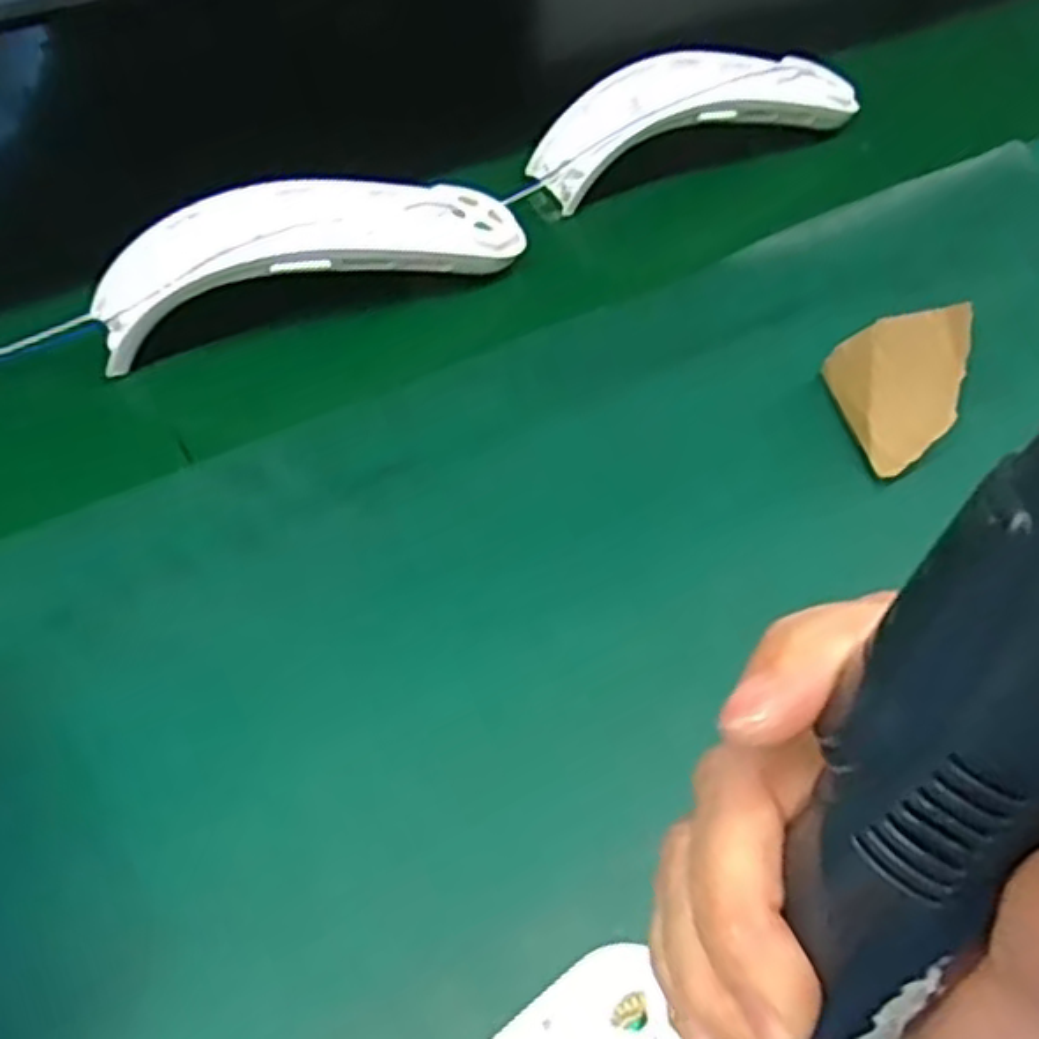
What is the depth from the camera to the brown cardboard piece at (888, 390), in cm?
41.7
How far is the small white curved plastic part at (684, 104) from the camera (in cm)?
55.2
